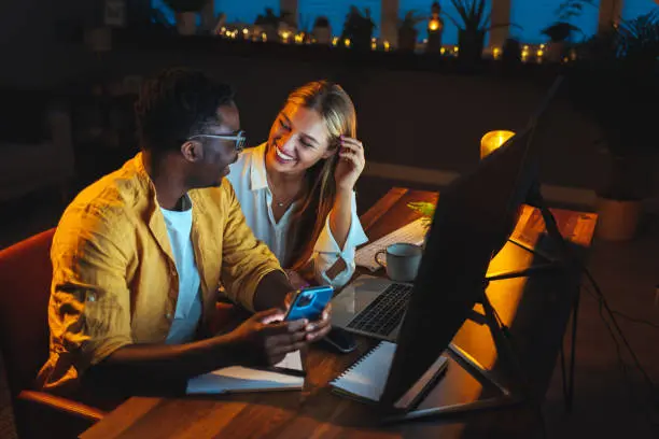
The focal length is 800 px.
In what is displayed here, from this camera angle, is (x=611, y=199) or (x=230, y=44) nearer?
(x=611, y=199)

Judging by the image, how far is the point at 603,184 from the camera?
15.9 feet

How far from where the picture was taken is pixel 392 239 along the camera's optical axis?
2309mm

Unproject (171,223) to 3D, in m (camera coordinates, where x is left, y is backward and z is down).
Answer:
(0.34, -1.74, 0.01)

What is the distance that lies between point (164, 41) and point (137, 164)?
160 inches

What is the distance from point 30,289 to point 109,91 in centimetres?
401

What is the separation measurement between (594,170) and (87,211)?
158 inches

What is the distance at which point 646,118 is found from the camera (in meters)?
4.24

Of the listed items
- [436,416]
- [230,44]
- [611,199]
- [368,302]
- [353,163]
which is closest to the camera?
[436,416]

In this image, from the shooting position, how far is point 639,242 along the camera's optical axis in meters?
4.41

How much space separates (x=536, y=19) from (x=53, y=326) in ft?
13.6

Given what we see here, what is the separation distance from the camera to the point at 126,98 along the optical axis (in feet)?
17.5

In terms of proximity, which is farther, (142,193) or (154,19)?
(154,19)

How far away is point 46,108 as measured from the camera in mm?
4488

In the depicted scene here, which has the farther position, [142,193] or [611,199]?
[611,199]

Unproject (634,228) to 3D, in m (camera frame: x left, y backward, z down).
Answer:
(-1.71, -4.45, 0.05)

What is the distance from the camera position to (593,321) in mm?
3363

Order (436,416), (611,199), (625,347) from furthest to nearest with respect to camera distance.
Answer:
(611,199) > (625,347) > (436,416)

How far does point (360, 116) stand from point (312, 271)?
3375mm

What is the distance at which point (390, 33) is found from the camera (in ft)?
17.3

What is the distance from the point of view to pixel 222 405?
1404 mm

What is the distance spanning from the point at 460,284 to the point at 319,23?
4.15 m

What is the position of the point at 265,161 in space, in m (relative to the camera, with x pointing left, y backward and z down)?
(0.19, -2.42, -0.17)
